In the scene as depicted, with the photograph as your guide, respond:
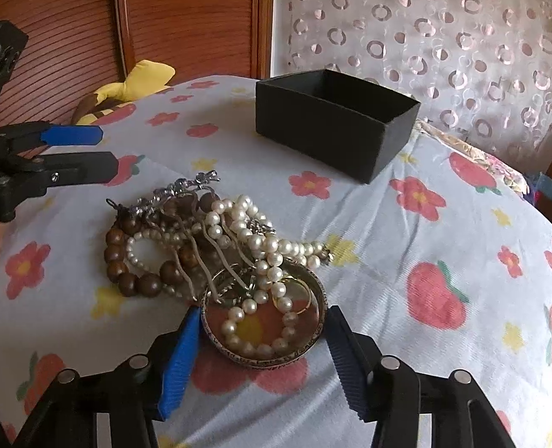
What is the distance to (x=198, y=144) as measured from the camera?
0.238 metres

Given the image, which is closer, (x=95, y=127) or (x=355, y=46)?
(x=95, y=127)

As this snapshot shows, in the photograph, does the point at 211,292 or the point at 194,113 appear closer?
the point at 211,292

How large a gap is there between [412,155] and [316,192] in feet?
0.482

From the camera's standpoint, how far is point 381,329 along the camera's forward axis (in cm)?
12.0

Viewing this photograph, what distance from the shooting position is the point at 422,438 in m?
0.077

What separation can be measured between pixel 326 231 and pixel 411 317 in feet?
0.248

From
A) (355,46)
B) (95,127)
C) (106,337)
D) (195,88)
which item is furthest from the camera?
(355,46)

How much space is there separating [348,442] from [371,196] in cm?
16.9

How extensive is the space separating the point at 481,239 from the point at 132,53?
3.233 ft

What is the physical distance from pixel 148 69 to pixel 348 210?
0.660 meters

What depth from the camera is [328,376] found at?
4.05 inches

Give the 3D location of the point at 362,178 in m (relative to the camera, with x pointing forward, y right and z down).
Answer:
(0.202, 0.070, -0.038)

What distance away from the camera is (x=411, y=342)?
0.373 ft

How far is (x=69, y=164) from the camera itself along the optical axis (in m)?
0.101

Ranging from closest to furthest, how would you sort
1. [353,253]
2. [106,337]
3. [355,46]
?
[106,337] → [353,253] → [355,46]

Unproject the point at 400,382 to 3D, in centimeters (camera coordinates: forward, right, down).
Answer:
(6.0, 3.8, 4.6)

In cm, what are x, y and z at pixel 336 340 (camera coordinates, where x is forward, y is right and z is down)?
(9.6, 2.5, 4.7)

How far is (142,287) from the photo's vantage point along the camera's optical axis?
117 millimetres

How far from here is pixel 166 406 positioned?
0.057m

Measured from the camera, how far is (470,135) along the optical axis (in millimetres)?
1466

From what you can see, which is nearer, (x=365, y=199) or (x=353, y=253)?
(x=353, y=253)

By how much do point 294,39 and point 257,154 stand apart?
218.0 cm
